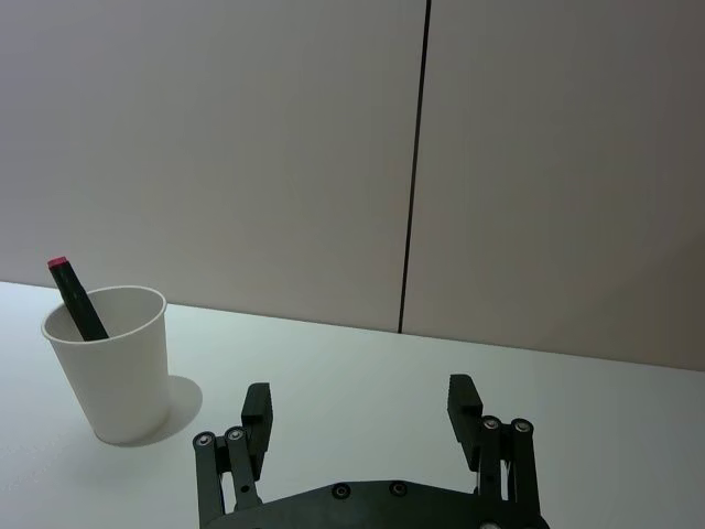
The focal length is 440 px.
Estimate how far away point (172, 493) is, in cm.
32.8
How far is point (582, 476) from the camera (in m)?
0.358
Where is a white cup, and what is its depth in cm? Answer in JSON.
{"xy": [118, 374], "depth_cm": 32.4}
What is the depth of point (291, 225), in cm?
49.8
